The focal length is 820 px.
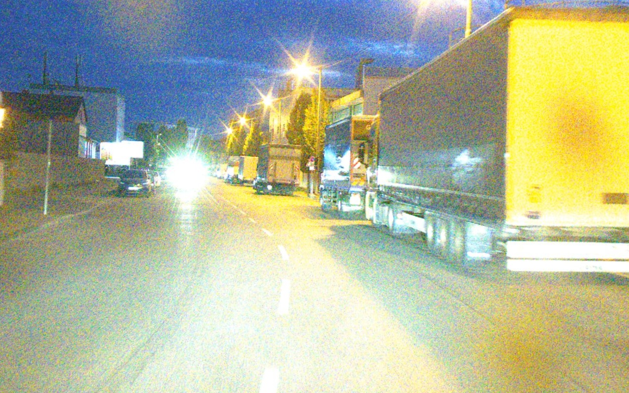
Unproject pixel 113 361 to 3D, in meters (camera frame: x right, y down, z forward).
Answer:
(-1.65, 1.29, 6.77)

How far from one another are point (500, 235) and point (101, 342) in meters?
7.59

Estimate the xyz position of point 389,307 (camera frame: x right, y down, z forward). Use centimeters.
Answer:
(90, 128, 992)

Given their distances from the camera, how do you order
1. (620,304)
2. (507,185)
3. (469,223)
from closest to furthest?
(620,304)
(507,185)
(469,223)

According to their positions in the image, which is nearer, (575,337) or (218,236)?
(575,337)

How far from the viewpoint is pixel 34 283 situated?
11586 millimetres

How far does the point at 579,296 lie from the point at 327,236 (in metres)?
10.4

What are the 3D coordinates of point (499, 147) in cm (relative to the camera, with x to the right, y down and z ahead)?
(282, -71, 1254)

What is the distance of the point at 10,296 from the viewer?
414 inches

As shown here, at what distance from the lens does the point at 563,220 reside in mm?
12089

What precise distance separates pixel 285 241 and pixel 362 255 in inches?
135

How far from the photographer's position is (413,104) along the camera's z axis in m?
20.5

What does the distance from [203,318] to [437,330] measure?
2.53 m

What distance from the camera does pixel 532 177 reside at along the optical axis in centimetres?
1207

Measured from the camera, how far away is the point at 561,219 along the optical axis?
12.1 m

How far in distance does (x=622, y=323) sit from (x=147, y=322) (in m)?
5.15

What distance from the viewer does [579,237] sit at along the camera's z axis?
12.4 m

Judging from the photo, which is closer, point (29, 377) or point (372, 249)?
point (29, 377)

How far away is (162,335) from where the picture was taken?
8026mm

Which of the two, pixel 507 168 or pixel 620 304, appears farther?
pixel 507 168

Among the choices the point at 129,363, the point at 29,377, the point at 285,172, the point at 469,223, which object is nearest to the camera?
the point at 29,377

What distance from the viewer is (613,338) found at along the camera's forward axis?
26.7ft

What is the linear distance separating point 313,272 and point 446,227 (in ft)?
14.2
